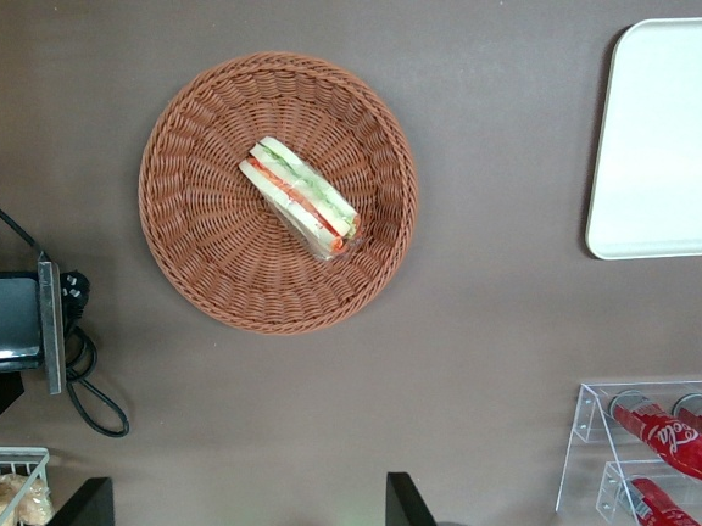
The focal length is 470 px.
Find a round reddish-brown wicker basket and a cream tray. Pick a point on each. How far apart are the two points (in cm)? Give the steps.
Round reddish-brown wicker basket: pixel (277, 311), depth ≈ 55.5 cm
Cream tray: pixel (655, 146), depth ≈ 55.5 cm
Offset in the image plane ≈ 48.6 cm
Depth offset = 55.5 - 55.5 = 0.0 cm
Distance = sqrt(offset in the image plane^2 + depth offset^2) = sqrt(48.6^2 + 0.0^2) = 48.6 cm
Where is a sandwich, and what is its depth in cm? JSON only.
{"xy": [302, 197], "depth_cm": 45.8}
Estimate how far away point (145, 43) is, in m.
0.493
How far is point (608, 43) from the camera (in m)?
0.519
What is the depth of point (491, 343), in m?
0.625
